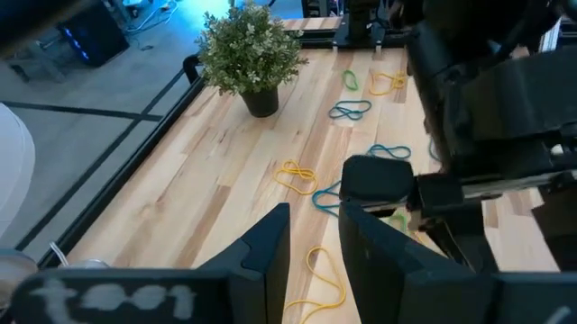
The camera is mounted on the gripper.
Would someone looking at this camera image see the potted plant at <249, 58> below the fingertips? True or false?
false
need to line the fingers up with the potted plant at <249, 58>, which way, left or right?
left
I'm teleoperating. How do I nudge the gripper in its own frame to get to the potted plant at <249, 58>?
left: 8.0 cm, then up: 5.8 cm, then forward: 42.0 cm
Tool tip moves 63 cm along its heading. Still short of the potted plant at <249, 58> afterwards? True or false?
false
